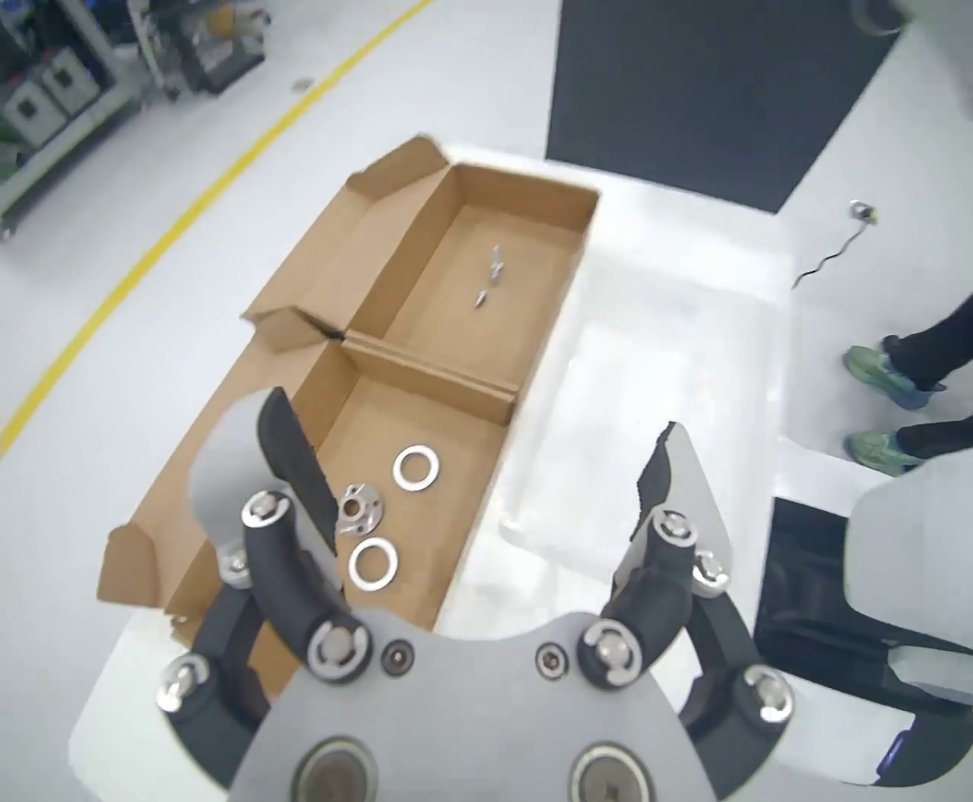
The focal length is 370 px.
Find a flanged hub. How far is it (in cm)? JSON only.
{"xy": [357, 509], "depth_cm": 39.7}
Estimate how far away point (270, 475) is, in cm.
8.5
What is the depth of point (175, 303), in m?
1.454
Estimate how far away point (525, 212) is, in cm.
53.8
